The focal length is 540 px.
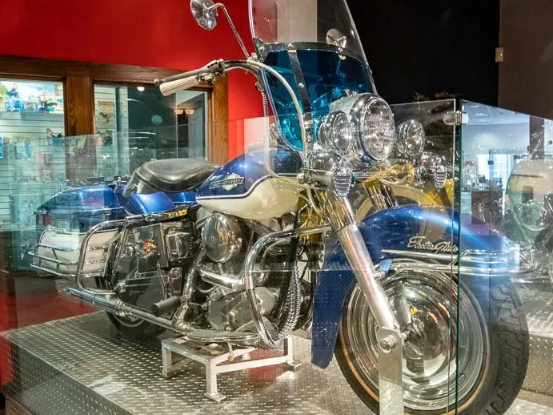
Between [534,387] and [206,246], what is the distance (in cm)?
137

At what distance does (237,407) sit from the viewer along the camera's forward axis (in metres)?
2.05

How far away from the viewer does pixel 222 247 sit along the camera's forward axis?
222cm

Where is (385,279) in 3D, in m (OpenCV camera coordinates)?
(0.32, 0.21, 1.56)

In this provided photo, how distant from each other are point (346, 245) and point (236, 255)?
29.9 inches

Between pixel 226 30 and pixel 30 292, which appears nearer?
pixel 30 292

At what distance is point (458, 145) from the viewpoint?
111 centimetres

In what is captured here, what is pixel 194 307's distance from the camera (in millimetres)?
2332

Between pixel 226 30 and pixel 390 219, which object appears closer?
pixel 390 219

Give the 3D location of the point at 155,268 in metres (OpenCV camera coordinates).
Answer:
(-0.53, 0.28, 2.51)

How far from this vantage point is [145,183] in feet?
8.44

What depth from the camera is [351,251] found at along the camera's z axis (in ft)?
5.07

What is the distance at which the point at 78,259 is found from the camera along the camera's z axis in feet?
9.23

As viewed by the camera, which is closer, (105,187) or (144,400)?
(144,400)

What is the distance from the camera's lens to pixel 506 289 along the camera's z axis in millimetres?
1430

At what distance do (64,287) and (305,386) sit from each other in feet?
5.16

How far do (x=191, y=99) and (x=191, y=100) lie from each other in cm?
1

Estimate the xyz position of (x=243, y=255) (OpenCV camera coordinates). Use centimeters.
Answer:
(-12, 19, 222)

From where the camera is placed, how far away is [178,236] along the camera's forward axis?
246 cm

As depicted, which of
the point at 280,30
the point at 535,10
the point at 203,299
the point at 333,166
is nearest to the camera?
the point at 333,166

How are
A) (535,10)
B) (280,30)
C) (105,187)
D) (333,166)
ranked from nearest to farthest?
(333,166), (280,30), (105,187), (535,10)

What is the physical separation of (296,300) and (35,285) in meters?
1.88

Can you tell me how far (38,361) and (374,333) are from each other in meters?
1.76
